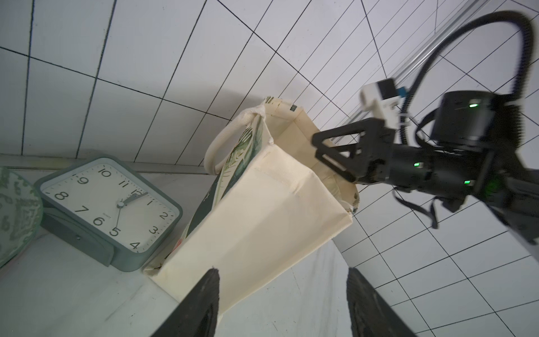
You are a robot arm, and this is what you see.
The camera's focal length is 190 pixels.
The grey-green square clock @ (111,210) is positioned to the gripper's left.
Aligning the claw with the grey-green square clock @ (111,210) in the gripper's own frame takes 9 inches to the left and 3 inches down.
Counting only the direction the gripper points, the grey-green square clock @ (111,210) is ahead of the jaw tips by 5 inches.
